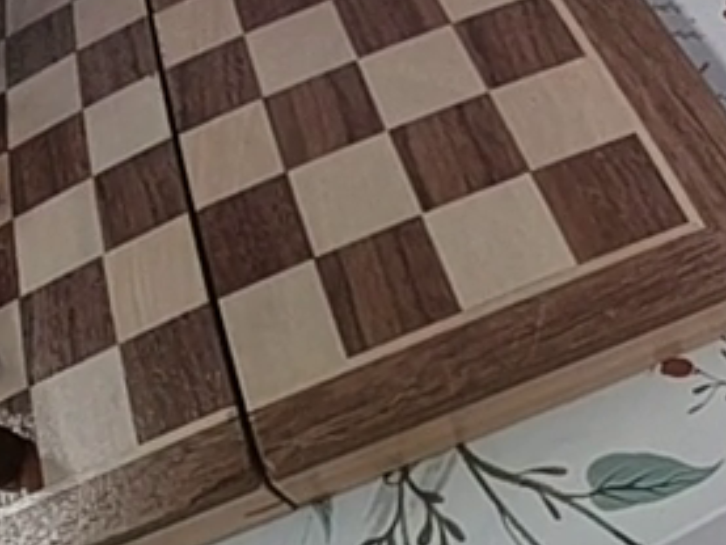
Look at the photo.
Of pixel [609, 410] and pixel [237, 85], the shallower in depth is pixel [609, 410].
Looking at pixel [271, 451] and pixel [1, 258], the one further back is pixel [1, 258].
Relative to the camera, pixel [706, 116] sits at a depth of 8.7 inches.
Pixel [719, 323] appears at a camera distance of 8.1 inches.
The camera's distance to pixel [397, 6] comes out to 10.6 inches.
